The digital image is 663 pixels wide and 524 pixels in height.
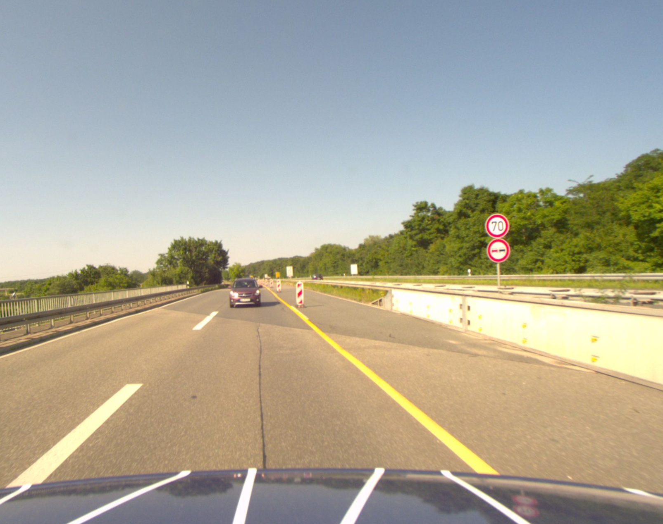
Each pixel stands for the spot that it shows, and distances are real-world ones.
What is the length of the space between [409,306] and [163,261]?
49365 mm

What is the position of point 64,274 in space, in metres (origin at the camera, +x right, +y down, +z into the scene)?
(-48.91, 2.03, 60.24)

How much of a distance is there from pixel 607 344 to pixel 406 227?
2030 inches

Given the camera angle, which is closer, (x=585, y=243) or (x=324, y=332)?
(x=324, y=332)

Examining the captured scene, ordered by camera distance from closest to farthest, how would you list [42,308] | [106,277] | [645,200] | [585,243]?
[42,308]
[645,200]
[585,243]
[106,277]

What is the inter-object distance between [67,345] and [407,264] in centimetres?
5189

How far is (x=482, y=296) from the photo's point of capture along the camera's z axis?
39.2 ft

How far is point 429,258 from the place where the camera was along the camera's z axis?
52.4 meters

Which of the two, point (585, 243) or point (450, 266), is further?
point (450, 266)

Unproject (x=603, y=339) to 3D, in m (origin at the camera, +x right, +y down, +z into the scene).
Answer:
(3.58, 1.09, 6.01)

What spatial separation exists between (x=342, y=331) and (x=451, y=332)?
2.73 meters

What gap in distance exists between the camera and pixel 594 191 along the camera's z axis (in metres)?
51.5

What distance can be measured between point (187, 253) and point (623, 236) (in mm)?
50211

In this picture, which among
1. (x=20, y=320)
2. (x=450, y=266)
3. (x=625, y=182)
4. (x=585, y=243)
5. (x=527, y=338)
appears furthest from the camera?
(x=625, y=182)

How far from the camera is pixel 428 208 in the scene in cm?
5957

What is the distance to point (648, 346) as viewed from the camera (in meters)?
5.42

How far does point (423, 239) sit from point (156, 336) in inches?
2026

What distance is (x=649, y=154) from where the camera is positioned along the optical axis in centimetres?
5336

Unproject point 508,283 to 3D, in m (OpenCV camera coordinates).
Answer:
(12.61, 1.71, 31.59)

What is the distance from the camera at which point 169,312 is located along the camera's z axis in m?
17.6

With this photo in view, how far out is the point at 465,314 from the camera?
9740 millimetres

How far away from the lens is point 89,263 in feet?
227

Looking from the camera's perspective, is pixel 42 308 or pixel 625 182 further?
pixel 625 182
